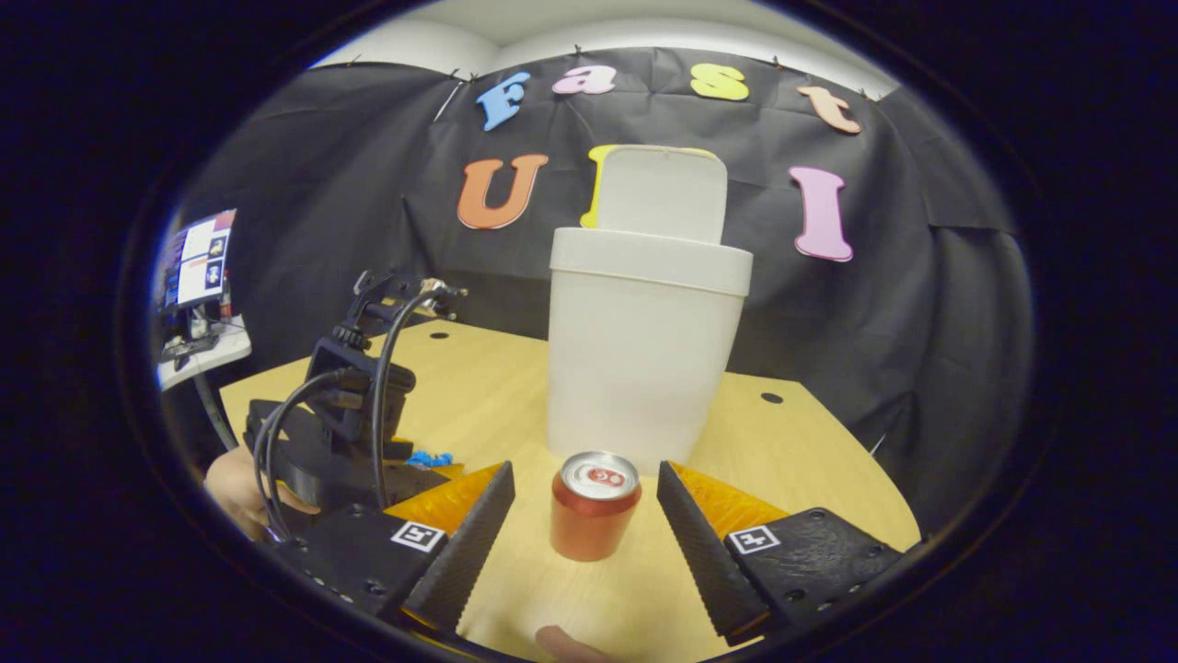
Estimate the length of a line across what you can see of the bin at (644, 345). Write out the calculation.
Physical size: about 18.7 cm
Edges: (550, 299), (739, 320)
Apparent size = sqrt((739 - 550)^2 + (320 - 299)^2) = 190 px
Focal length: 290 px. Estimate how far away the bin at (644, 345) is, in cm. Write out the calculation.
Distance from the camera = focal length * physical size / apparent size = 290 * 18.7 / 190 = 28.5 cm
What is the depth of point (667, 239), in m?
0.24
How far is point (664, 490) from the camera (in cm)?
13.0
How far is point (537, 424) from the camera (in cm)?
41.7
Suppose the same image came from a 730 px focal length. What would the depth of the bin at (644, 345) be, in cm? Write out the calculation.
Distance from the camera = focal length * physical size / apparent size = 730 * 18.7 / 190 = 71.8 cm
